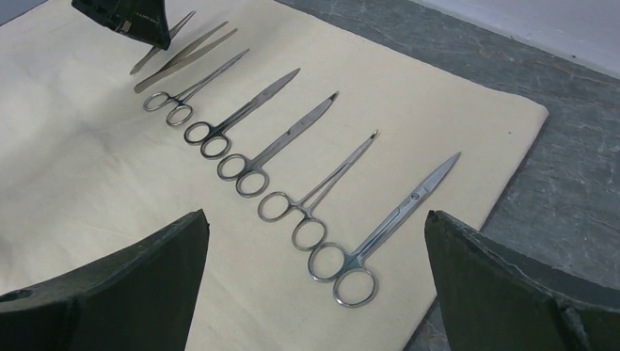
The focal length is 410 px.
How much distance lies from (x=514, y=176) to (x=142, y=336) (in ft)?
1.01

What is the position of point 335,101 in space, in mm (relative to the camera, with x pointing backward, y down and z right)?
(-389, -71, 25)

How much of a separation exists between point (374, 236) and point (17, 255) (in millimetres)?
283

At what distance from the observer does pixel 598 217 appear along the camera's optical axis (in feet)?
0.97

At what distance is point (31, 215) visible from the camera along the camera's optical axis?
34.9cm

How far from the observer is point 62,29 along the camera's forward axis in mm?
509

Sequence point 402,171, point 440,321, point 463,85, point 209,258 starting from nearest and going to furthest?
point 440,321
point 209,258
point 402,171
point 463,85

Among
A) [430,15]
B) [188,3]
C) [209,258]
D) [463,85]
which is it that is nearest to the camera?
[209,258]

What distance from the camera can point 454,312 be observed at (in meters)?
0.12

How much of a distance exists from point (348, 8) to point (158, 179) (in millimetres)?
294

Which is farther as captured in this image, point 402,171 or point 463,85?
point 463,85

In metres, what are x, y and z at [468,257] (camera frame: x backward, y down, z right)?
(-0.105, 0.021, 0.041)

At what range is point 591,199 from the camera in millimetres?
304

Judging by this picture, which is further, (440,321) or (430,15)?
(430,15)

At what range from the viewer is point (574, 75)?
379mm

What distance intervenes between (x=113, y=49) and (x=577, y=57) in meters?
0.50

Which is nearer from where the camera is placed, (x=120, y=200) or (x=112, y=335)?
(x=112, y=335)

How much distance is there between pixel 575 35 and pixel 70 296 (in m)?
0.48

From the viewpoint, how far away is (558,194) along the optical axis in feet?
1.02

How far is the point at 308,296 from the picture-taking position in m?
0.28

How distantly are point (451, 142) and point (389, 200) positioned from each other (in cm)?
7.9

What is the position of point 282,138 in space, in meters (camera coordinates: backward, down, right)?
(-0.369, -0.033, -0.024)

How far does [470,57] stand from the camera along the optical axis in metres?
0.41
